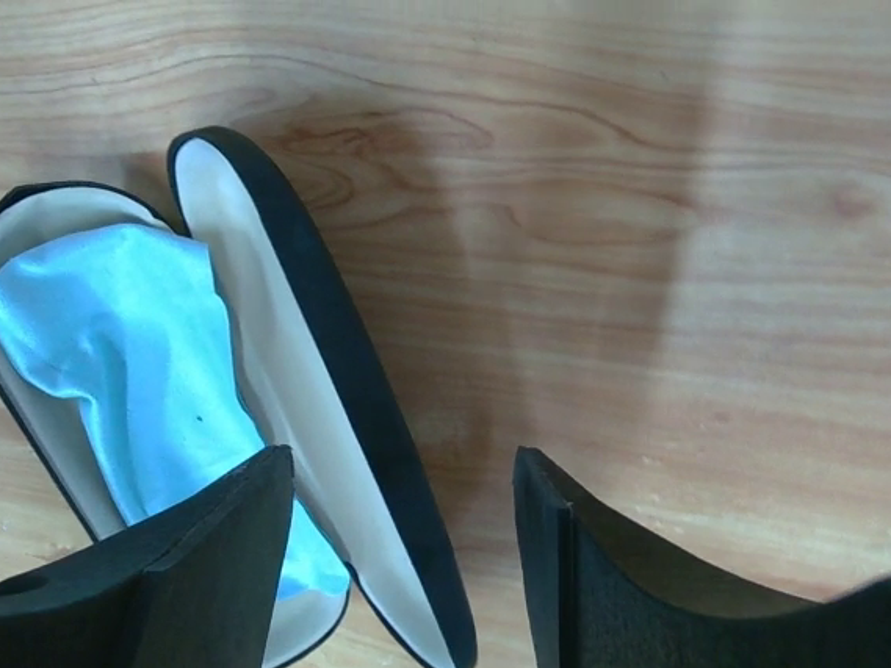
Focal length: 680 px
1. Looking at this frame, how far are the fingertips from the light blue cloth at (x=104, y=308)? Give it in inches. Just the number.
3.6
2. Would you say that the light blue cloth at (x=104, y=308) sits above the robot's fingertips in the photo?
yes
